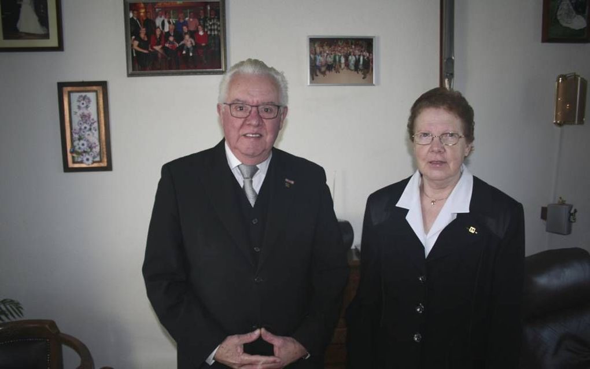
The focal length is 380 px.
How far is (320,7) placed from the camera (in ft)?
7.79

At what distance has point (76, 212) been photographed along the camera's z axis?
7.84 ft

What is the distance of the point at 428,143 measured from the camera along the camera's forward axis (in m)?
1.31

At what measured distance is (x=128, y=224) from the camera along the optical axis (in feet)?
7.96

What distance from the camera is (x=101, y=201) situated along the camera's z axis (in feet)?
7.86

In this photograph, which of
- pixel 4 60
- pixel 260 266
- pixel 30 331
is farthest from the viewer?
pixel 4 60

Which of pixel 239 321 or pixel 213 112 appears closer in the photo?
pixel 239 321

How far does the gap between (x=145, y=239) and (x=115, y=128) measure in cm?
72

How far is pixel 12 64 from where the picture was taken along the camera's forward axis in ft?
7.55

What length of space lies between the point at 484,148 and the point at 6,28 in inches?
122

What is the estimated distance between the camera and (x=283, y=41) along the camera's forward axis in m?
2.38

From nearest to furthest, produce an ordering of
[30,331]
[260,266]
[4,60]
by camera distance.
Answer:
[260,266], [30,331], [4,60]

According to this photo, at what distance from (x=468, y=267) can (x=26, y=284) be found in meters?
2.56

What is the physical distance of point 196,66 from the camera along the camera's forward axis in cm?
235

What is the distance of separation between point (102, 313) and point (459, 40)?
9.55ft

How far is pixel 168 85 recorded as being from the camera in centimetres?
237

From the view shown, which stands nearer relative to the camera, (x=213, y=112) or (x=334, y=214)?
(x=334, y=214)

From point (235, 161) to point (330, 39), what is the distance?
54.9 inches

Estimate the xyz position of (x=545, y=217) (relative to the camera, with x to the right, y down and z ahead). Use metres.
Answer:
(1.74, 0.23, 2.65)

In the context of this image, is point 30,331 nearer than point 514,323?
No

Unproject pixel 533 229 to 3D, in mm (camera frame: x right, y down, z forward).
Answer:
(1675, 319, 2688)

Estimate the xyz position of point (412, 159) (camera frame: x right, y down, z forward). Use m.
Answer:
(0.78, -0.16, 2.53)

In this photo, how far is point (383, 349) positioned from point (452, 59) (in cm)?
181
